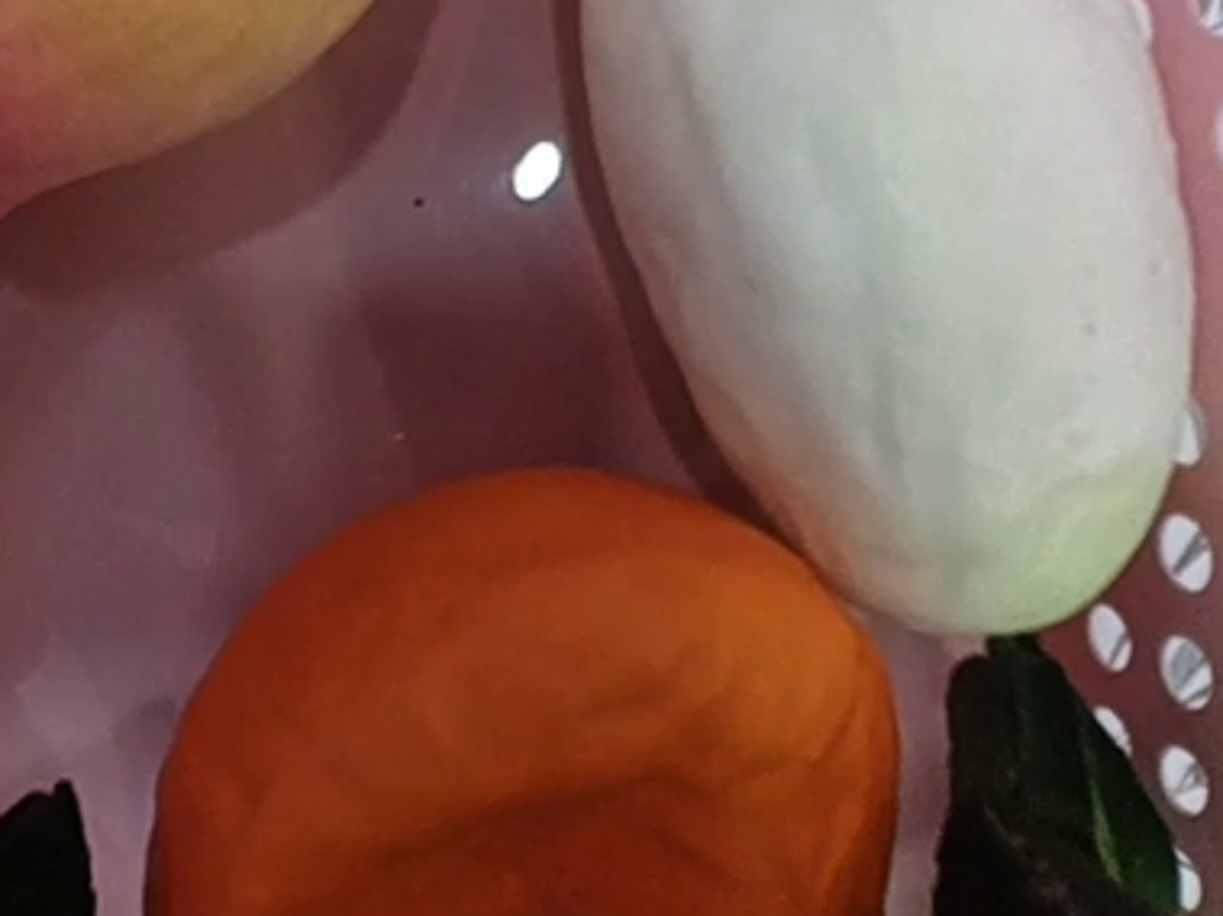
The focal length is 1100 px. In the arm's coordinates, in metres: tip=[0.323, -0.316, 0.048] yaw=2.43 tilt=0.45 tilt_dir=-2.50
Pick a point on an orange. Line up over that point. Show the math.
Orange: at (530, 785)
Spot straight below the gripper: (514, 863)
Gap right in the image ≈ 0.000 m
Gap up in the image ≈ 0.015 m
Image right, in the arm's axes = (cos(yaw), sin(yaw)) = (cos(2.43), sin(2.43)) = (-0.757, 0.653)
Image up, in the arm's axes = (-sin(yaw), cos(yaw)) = (-0.653, -0.757)
Move = gap right · image right + gap up · image up = 0.000 · (-0.757, 0.653) + 0.015 · (-0.653, -0.757) = (-0.010, -0.011) m
New position = tip + move = (0.323, -0.316) + (-0.010, -0.011) = (0.313, -0.327) m
Length of the move = √((-0.010)² + (-0.011)²) = 0.015 m
Already lined up (within 0.02 m)? 0.015 < 0.02, so yes
